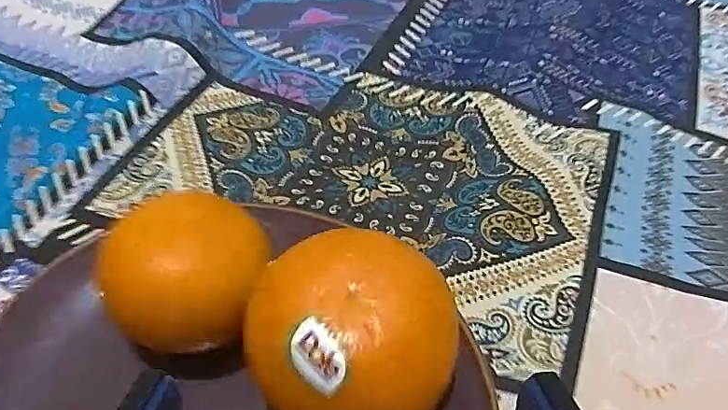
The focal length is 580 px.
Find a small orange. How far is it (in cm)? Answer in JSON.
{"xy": [177, 267], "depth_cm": 17.8}
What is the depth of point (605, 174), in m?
0.286
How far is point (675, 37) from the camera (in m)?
0.353
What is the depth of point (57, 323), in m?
0.208
